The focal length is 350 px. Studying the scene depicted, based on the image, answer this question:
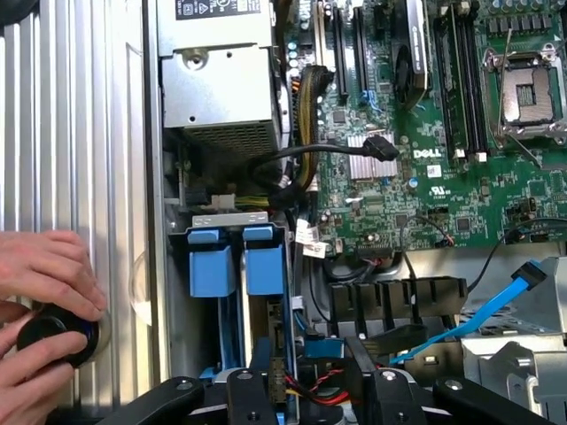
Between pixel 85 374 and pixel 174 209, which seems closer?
pixel 174 209

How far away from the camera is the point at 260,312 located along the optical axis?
20.4 cm

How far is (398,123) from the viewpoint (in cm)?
34.3

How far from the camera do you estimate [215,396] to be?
9.5 cm

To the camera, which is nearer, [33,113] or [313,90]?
[313,90]

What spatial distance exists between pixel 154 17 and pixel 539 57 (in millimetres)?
359

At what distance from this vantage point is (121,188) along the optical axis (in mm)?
374

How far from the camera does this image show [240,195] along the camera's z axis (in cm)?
34.1

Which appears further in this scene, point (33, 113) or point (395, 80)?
point (33, 113)

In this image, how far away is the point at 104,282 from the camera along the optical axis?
36.6cm

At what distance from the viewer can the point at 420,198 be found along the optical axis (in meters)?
0.34

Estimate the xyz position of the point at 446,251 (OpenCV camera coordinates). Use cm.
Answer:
(16.3, 3.4, 34.4)

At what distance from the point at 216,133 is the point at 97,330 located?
0.25 meters

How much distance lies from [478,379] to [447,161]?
0.20 m

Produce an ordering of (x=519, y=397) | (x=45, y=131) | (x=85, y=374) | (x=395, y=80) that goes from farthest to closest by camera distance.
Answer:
1. (x=45, y=131)
2. (x=85, y=374)
3. (x=395, y=80)
4. (x=519, y=397)

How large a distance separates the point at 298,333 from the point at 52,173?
0.32 metres

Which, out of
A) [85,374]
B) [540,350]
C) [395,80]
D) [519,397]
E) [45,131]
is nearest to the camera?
[519,397]

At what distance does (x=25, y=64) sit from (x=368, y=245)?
1.403 ft

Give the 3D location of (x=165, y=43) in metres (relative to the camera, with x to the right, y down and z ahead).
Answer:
(-0.068, -0.101, 0.201)

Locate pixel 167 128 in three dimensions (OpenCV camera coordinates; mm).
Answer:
(-67, -51, 201)

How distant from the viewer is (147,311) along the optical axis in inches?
14.18

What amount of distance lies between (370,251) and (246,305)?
0.538ft

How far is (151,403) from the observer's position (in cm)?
8.6
